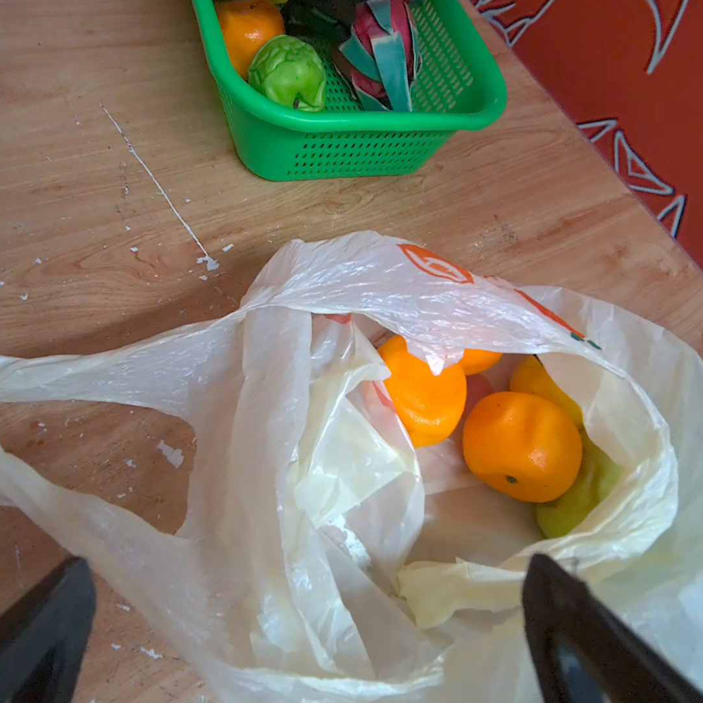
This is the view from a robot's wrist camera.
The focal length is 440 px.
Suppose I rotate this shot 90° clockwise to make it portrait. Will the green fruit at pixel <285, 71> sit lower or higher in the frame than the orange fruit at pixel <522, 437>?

higher

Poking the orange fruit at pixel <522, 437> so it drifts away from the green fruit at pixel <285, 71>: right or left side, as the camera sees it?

left

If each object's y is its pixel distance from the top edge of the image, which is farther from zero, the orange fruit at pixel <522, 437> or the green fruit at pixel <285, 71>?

the orange fruit

